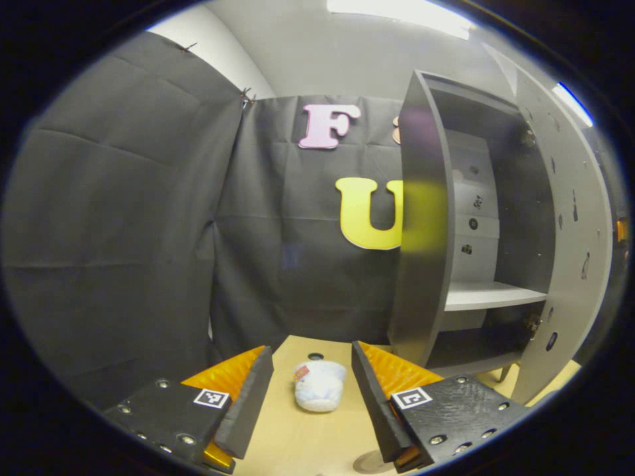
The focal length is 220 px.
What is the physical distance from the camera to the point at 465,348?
418mm

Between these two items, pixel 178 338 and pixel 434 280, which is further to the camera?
pixel 178 338

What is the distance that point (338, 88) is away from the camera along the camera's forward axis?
6.792 ft

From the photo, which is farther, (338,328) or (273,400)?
(338,328)

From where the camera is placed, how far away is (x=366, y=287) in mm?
806

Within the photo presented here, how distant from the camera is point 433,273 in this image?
366 mm

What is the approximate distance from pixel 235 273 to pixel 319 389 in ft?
2.189

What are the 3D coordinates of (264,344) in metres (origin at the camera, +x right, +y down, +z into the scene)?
(-0.245, 0.569, 0.862)

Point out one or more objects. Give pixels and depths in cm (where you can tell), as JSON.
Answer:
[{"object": "coaster", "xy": [368, 463]}, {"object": "dark cabinet", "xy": [426, 225], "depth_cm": 43.6}, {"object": "white shelf", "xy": [489, 295]}, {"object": "wooden desk", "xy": [300, 443]}]

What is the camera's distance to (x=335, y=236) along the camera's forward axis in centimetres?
84.6

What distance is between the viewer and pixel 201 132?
2.503ft

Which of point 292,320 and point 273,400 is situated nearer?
point 273,400

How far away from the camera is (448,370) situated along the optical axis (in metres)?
0.335

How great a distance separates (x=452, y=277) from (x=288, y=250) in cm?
63.8

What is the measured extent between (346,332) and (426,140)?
0.836 meters

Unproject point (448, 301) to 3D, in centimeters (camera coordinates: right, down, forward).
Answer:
(25.6, 13.8, 34.0)

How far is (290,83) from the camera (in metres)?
2.085

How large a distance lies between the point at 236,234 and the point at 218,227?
0.340 ft
